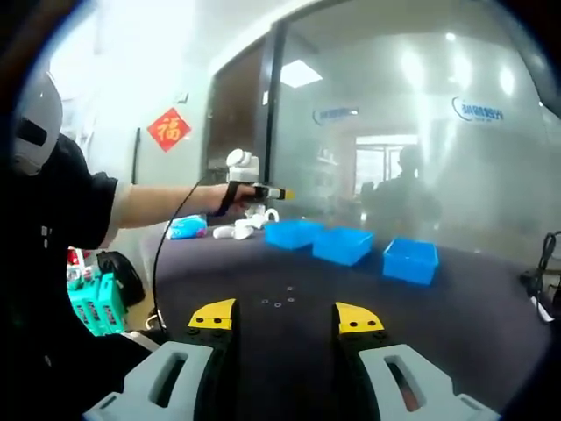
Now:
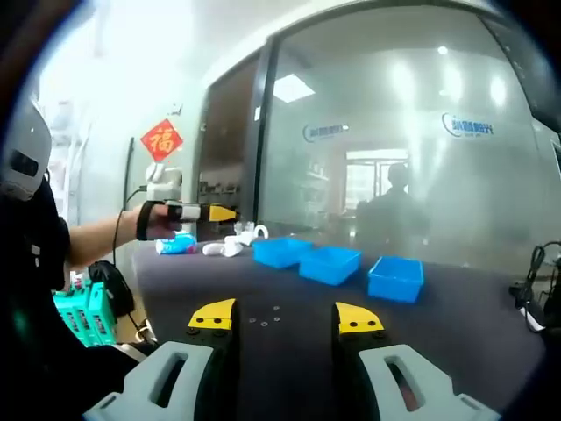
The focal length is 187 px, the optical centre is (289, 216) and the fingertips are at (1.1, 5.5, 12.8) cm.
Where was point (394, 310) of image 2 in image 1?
[408, 292]
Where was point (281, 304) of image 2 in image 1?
[295, 285]
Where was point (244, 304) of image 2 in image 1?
[255, 289]
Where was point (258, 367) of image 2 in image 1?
[262, 359]
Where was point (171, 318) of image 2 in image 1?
[181, 304]
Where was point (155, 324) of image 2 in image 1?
[164, 311]
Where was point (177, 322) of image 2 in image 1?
[187, 308]
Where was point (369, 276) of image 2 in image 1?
[384, 256]
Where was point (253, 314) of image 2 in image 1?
[266, 296]
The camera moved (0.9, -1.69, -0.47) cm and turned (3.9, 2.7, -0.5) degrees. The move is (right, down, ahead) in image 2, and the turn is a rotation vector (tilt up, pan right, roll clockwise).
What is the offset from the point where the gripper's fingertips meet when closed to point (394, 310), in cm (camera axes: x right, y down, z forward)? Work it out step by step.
Match in image 1: (408, 292)
Lens distortion: too large to triangulate
Estimated depth ≈ 27.1 cm
Right of the camera ≈ 19.3 cm
Down from the camera ≈ 17.1 cm
Offset = (right, down, depth) - fingertips = (19.3, 17.1, 27.1) - (1.1, 5.5, 12.8) = (18.2, 11.6, 14.3) cm
Would closing now pinch that exact spot? no
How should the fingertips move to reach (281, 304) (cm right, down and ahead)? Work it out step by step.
Match in image 1: (295, 285)
Lens distortion: small
Without the rotation = (295, 285) rotated by (-3.9, -2.7, 0.5) degrees = (286, 300)
Shift in x = 286 - 281 = 5 px, too small to triangulate
Estimated depth ≈ 30.9 cm
Right of the camera ≈ -1.4 cm
Down from the camera ≈ 15.8 cm
Offset = (right, down, depth) - fingertips = (-1.4, 15.8, 30.9) - (1.1, 5.5, 12.8) = (-2.5, 10.3, 18.1) cm
Would closing now pinch that exact spot? no
